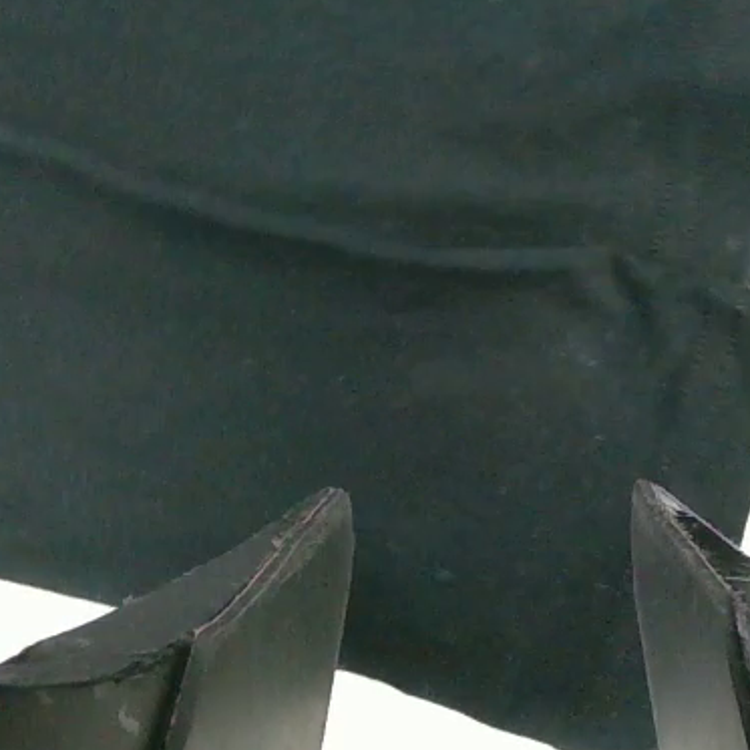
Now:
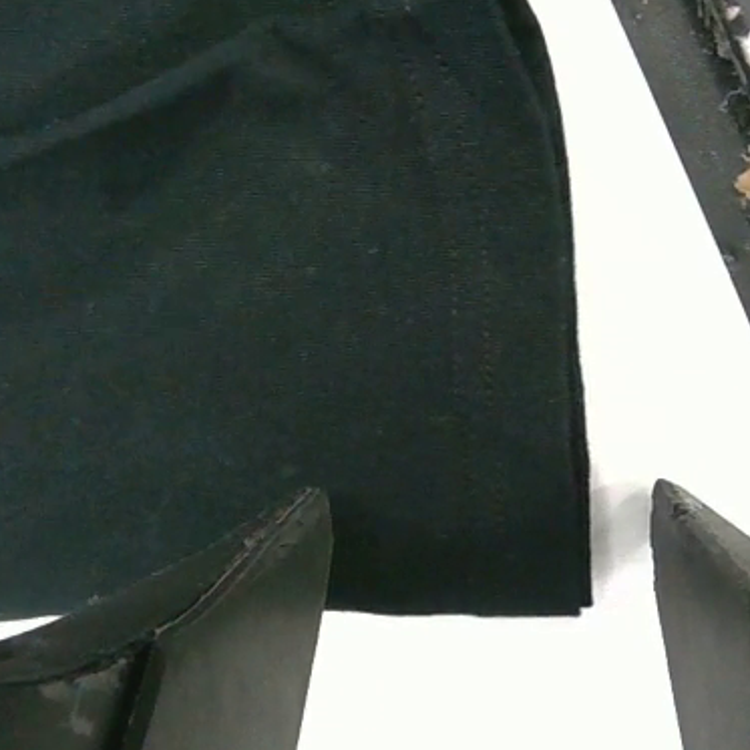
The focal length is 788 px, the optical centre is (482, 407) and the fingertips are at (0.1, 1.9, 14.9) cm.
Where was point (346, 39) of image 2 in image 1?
[671, 295]
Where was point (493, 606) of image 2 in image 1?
[576, 745]
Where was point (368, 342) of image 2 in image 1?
[565, 504]
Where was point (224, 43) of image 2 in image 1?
[575, 248]
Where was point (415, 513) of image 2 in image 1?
[543, 650]
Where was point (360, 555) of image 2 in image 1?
[479, 665]
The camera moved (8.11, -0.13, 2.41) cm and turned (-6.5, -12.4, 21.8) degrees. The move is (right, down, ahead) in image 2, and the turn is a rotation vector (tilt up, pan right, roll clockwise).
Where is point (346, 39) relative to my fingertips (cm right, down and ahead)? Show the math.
In image 1: (671, 295)
Lens distortion: small
Corrected for the turn = (671, 295) rotated by (6.5, 12.4, -21.8) degrees = (788, 88)
Parallax in x = 788 - 346 = 442 px
Pixels from centre = 788 - 482 = 306 px
Depth = (focal length * move right - pixels from centre * move ahead) / parallax = (788 * 8.11 - 306 * 2.41) / 442 = (6390.68 - 737.46) / 442 = 5653.22 / 442 = 12.8 cm
Right of the camera = (x - centre x) * depth / focal length = (346 - 482) * 12.8 / 788 = -2.2 cm
Down from the camera = (y - centre y) * depth / focal length = (39 - 407) * 12.8 / 788 = -6.0 cm
Offset = (right, down, depth) - fingertips = (-2.2, -6.0, 12.8) - (0.1, 1.9, 14.9) = (-2.3, -7.9, -2.1) cm
Between the fingers? no
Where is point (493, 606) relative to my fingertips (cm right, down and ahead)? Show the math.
In image 1: (576, 745)
Lens distortion: small
Corrected for the turn = (576, 745) rotated by (6.5, 12.4, -21.8) degrees = (854, 572)
Parallax in x = 854 - 493 = 361 px
Pixels from centre = 854 - 482 = 372 px
Depth = (focal length * move right - pixels from centre * move ahead) / parallax = (788 * 8.11 - 372 * 2.41) / 361 = (6390.68 - 896.52) / 361 = 5494.16 / 361 = 15.2 cm
Right of the camera = (x - centre x) * depth / focal length = (493 - 482) * 15.2 / 788 = 0.2 cm
Down from the camera = (y - centre y) * depth / focal length = (606 - 407) * 15.2 / 788 = 3.8 cm
Offset = (right, down, depth) - fingertips = (0.2, 3.8, 15.2) - (0.1, 1.9, 14.9) = (0.1, 1.9, 0.3) cm
Between the fingers? maybe
